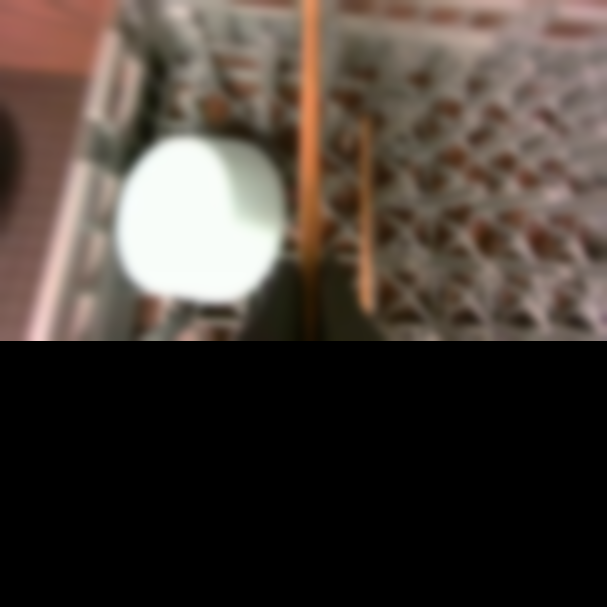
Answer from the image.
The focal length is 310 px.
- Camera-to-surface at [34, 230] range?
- around 10.4 inches
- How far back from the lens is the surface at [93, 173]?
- around 7.7 inches
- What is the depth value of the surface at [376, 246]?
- around 10.8 inches
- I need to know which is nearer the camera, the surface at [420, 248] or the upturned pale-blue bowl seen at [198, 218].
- the upturned pale-blue bowl seen at [198, 218]
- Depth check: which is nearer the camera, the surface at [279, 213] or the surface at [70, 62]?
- the surface at [279, 213]
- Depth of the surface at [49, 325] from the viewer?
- around 6.6 inches
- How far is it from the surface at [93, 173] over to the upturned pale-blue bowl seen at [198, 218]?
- around 3.4 inches
